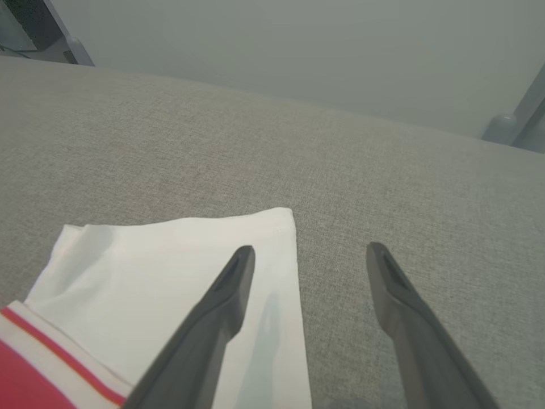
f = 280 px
Depth estimate for pixel (x=6, y=363), please. I need it in meters.
0.13 meters.
Depth estimate for pixel (x=402, y=49), please. I need it in meters.
0.44 meters.
Depth estimate for pixel (x=239, y=275), please. I need it in meters.
0.09 meters.
Depth estimate for pixel (x=52, y=255), please. I need it in meters.
0.17 meters.
Depth estimate for pixel (x=108, y=58), please. I need it in meters.
0.69 meters.
Depth estimate for pixel (x=37, y=34), please. I need it in meters.
1.21 meters.
Depth to pixel (x=222, y=41), please. I need it in meters.
0.58 meters.
